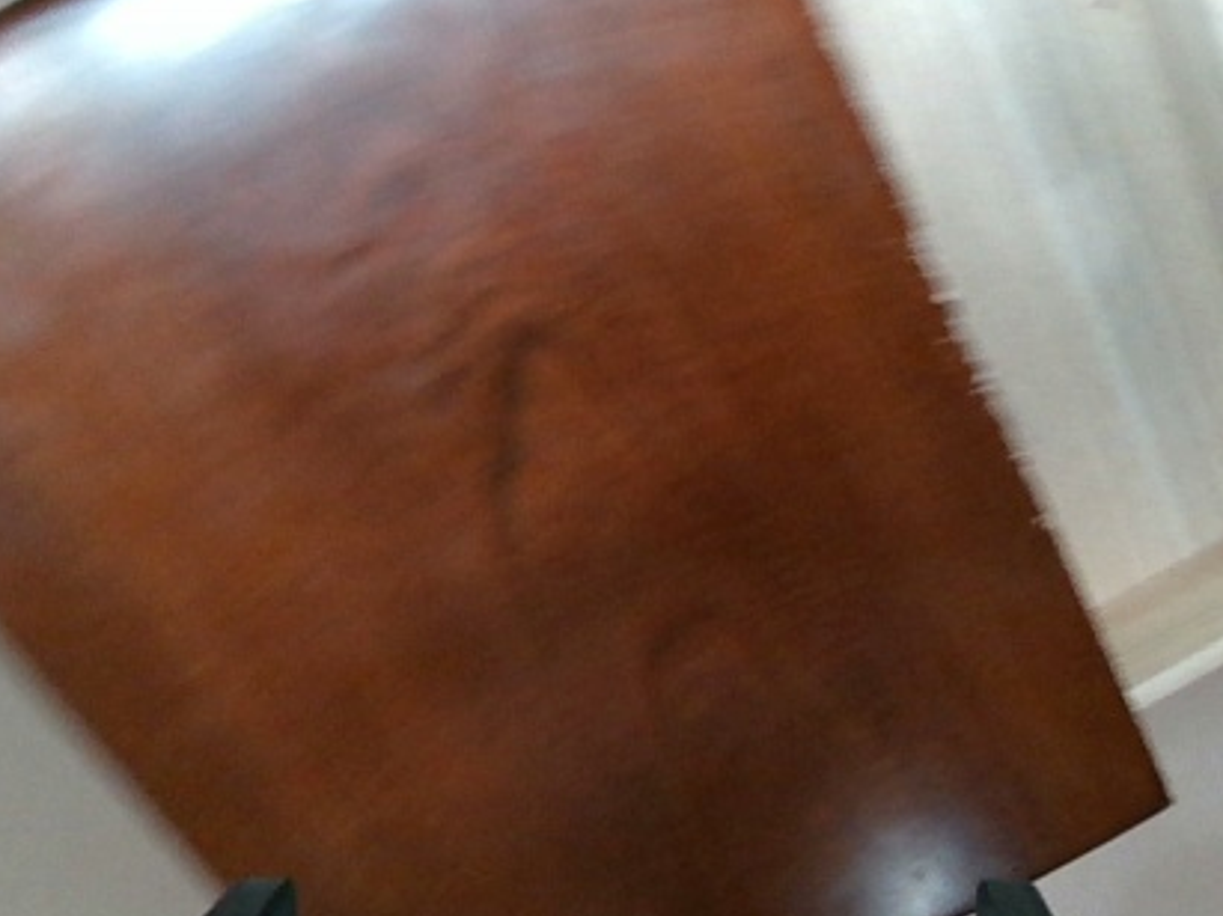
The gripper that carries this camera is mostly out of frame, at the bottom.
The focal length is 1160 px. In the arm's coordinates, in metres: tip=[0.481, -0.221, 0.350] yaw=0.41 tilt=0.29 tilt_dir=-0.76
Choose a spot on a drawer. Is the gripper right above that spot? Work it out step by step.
Drawer: pixel (1090, 194)
Spot straight below the gripper: (603, 515)
Error right in the picture ≈ 0.170 m
Error up in the picture ≈ 0.066 m
Picture right, in the arm's axes = (cos(yaw), sin(yaw)) = (cos(0.41), sin(0.41)) = (0.917, 0.399)
Picture up, in the arm's axes = (-sin(yaw), cos(yaw)) = (-0.399, 0.917)
Move = error right × picture right + error up × picture up = 0.170 × (0.917, 0.399) + 0.066 × (-0.399, 0.917) = (0.130, 0.128) m
Target = tip + move = (0.481, -0.221) + (0.130, 0.128) = (0.611, -0.093) m
Length of the move = √(0.130² + 0.128²) = 0.182 m
Lined up (within 0.02 m)? 0.182 ≥ 0.02, so no
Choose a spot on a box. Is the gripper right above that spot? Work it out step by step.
Box: pixel (435, 521)
Spot straight below the gripper: (603, 515)
Error right in the picture ≈ -0.043 m
Error up in the picture ≈ 0.001 m
Picture right, in the arm's axes = (cos(yaw), sin(yaw)) = (cos(0.41), sin(0.41)) = (0.917, 0.399)
Picture up, in the arm's axes = (-sin(yaw), cos(yaw)) = (-0.399, 0.917)
Move = error right × picture right + error up × picture up = -0.043 × (0.917, 0.399) + 0.001 × (-0.399, 0.917) = (-0.040, -0.016) m
Target = tip + move = (0.481, -0.221) + (-0.040, -0.016) = (0.441, -0.237) m
Length of the move = √((-0.040)² + (-0.016)²) = 0.043 m
Lined up (within 0.02 m)? 0.043 ≥ 0.02, so no
